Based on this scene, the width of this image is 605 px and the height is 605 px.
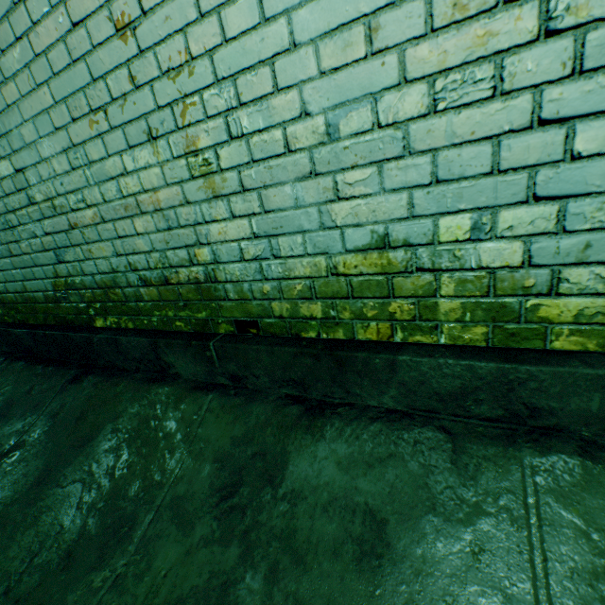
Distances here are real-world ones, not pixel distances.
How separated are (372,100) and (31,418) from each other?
8.29ft

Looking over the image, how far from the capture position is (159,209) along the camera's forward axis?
1428 millimetres

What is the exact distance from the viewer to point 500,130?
806 mm

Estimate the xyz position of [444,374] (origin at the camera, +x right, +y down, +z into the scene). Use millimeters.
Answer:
(483, 245, 1026)

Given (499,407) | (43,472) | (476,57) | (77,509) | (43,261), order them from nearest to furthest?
(476,57) → (499,407) → (77,509) → (43,472) → (43,261)

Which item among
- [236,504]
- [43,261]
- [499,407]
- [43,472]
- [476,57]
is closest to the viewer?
[476,57]

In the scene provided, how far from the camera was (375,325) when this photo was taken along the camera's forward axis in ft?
3.89

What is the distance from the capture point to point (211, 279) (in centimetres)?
146

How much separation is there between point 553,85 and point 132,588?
1.91 meters

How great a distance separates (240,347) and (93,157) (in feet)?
3.86

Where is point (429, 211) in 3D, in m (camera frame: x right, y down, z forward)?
(0.40, -0.29, 0.95)

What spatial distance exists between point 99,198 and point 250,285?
3.15 feet

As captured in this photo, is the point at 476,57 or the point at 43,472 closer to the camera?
the point at 476,57

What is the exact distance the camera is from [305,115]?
100 cm

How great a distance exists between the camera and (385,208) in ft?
3.29

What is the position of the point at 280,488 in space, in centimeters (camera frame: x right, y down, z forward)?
(-8, 67, 110)

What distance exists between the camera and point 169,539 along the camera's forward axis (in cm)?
110

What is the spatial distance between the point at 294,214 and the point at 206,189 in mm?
418

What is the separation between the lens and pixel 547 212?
0.83 m

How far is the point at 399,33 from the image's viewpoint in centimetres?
82

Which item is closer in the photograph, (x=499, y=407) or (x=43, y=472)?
(x=499, y=407)

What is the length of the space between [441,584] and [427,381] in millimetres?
541

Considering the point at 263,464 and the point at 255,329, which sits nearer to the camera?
the point at 263,464
